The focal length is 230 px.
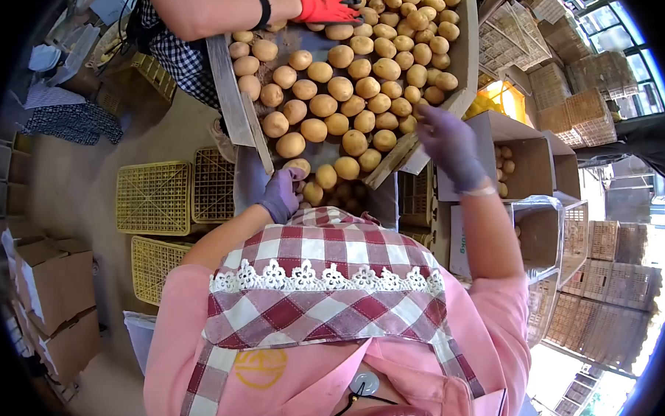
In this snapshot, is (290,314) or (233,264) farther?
(233,264)

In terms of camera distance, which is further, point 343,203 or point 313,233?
point 343,203

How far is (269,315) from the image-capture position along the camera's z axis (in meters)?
0.168

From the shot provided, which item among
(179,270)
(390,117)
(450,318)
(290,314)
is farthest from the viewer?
(390,117)

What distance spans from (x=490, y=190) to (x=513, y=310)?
0.174m

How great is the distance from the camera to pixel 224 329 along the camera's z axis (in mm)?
152

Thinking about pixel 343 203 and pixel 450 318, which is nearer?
pixel 450 318

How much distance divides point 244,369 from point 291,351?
0.134 ft

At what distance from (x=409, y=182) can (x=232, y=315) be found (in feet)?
2.916

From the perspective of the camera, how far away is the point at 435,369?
14.0cm

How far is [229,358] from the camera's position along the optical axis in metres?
0.134

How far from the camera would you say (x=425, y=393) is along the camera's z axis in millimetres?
119

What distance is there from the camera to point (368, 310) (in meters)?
0.171

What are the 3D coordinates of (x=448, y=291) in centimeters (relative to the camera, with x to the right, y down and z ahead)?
(13.4, 9.6, 22.6)

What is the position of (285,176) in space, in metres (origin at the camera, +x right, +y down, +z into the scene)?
(-0.085, -0.056, 0.400)

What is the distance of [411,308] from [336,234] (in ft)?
0.373

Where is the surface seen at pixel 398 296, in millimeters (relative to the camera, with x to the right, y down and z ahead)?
(61, 83, 196)

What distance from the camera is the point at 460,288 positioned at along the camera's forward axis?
0.226 metres

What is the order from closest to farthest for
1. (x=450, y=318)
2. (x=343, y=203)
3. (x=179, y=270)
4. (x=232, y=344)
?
(x=232, y=344)
(x=450, y=318)
(x=179, y=270)
(x=343, y=203)

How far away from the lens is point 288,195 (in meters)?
0.402

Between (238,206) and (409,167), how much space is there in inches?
16.34

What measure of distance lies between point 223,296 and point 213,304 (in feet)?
0.046

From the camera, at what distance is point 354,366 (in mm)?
134
